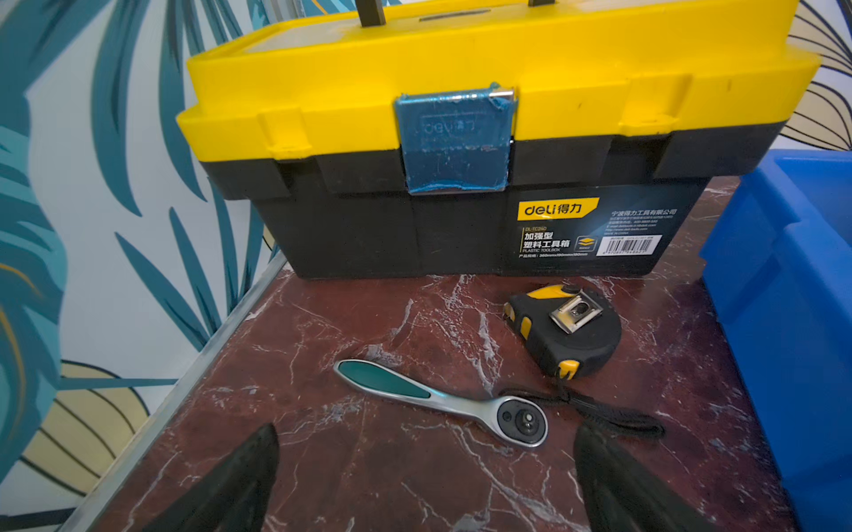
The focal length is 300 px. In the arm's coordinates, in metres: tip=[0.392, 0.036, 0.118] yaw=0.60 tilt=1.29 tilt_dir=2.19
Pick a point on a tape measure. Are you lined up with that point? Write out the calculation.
Tape measure: at (562, 331)
Where the gripper would land if it went straight down: (436, 513)
Offset right in the picture: about 0.089 m
Offset up in the picture: about 0.083 m
Picture right, in the arm's axes = (cos(yaw), sin(yaw)) = (cos(0.60), sin(0.60)) = (0.825, 0.565)
Picture up, in the arm's axes = (-sin(yaw), cos(yaw)) = (-0.565, 0.825)
Move = offset right * picture right + offset up * picture up = 0.089 * (0.825, 0.565) + 0.083 * (-0.565, 0.825) = (0.027, 0.119) m
Goal = tip + move = (0.392, 0.036) + (0.027, 0.119) = (0.419, 0.155) m
Distance to move = sqrt(0.027^2 + 0.119^2) = 0.122 m
Lined up (within 0.02 m)? 0.122 >= 0.02, so no
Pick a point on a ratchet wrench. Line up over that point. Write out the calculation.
Ratchet wrench: at (443, 400)
Where the gripper would land if it went straight down: (436, 513)
Offset right in the picture: about 0.007 m
Offset up in the picture: about 0.056 m
Picture right, in the arm's axes = (cos(yaw), sin(yaw)) = (cos(0.60), sin(0.60)) = (0.825, 0.565)
Picture up, in the arm's axes = (-sin(yaw), cos(yaw)) = (-0.565, 0.825)
Move = offset right * picture right + offset up * picture up = 0.007 * (0.825, 0.565) + 0.056 * (-0.565, 0.825) = (-0.026, 0.050) m
Goal = tip + move = (0.392, 0.036) + (-0.026, 0.050) = (0.366, 0.086) m
Distance to move = sqrt((-0.026)^2 + 0.050^2) = 0.056 m
Lined up to begin with (within 0.02 m)? 0.056 >= 0.02, so no
